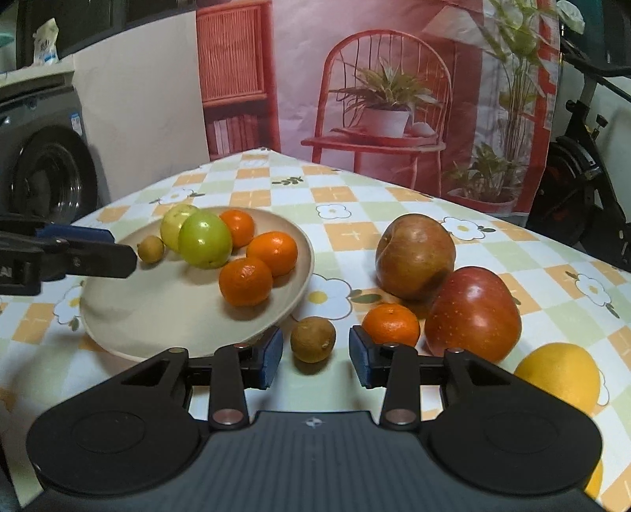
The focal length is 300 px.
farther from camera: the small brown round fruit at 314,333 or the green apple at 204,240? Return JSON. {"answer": "green apple"}
